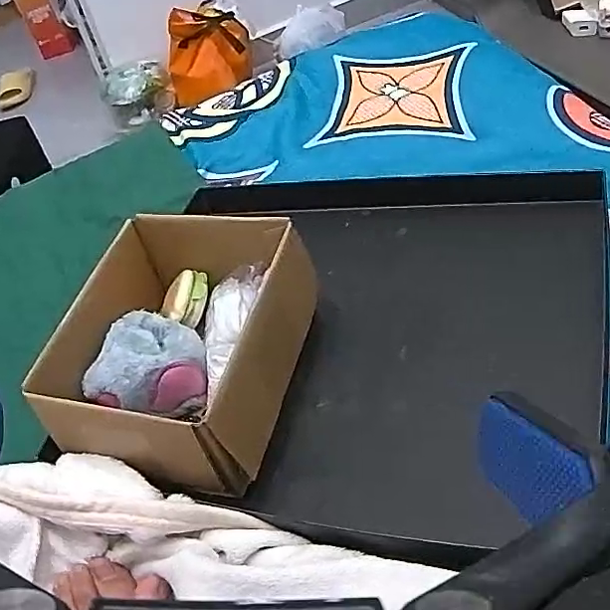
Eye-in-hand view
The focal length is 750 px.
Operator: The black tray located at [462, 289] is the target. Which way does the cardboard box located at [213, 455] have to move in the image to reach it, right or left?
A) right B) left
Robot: A
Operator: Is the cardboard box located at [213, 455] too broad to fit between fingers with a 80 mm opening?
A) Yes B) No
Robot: A
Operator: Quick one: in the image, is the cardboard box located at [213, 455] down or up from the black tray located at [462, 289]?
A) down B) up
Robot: A
